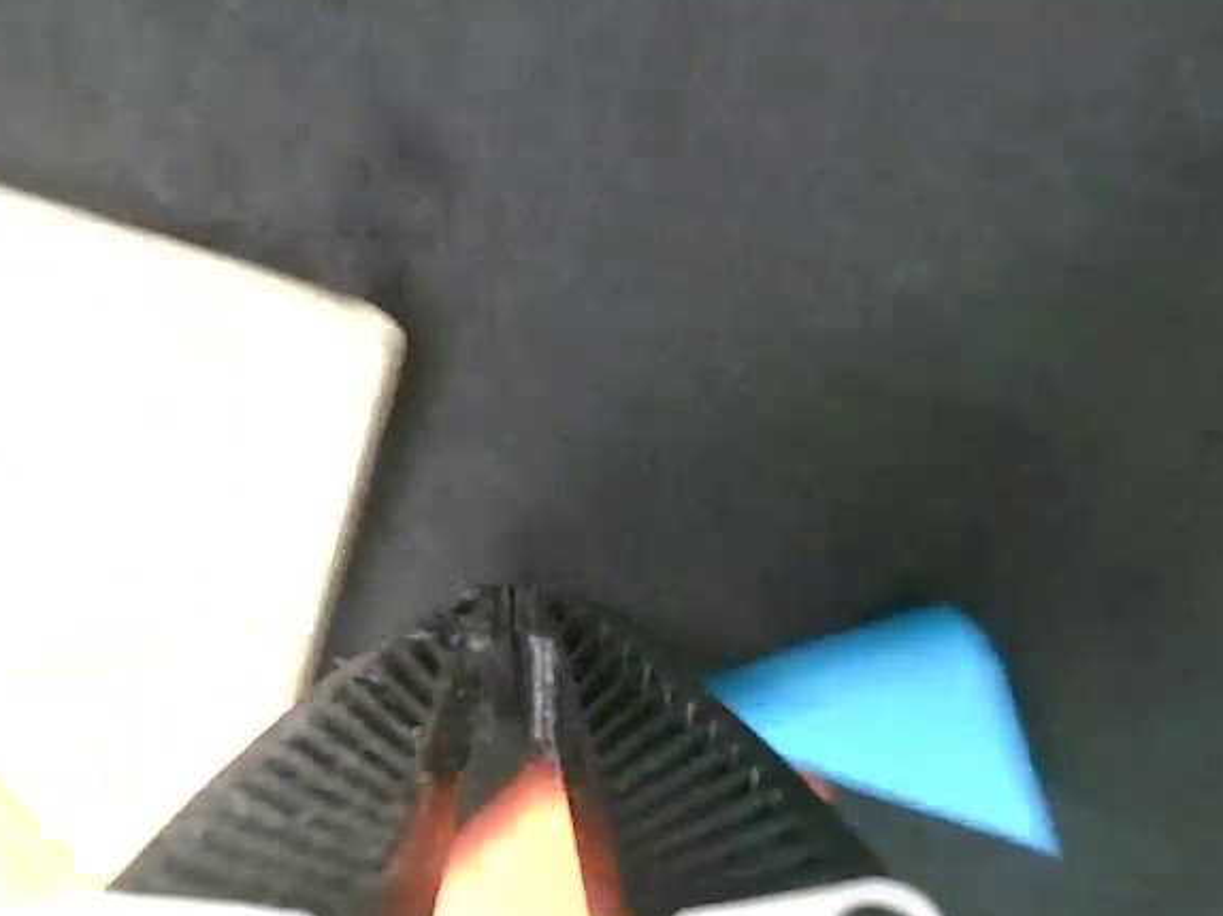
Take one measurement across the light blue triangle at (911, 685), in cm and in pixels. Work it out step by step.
True size ≈ 2.6 cm
Endpoints: (874, 796), (937, 608)
Size in the image = √((937 - 874)² + (796 - 608)²) = 198 px
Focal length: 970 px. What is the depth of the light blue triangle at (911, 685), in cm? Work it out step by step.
Distance from the camera = focal length × true size / size in the image = 970 × 2.6 / 198 = 12.7 cm
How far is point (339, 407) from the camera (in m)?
0.11
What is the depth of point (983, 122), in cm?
10.0
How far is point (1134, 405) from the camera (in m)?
0.11
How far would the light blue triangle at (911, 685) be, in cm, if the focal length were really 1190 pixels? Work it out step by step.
Distance from the camera = focal length × true size / size in the image = 1190 × 2.6 / 198 = 15.6 cm
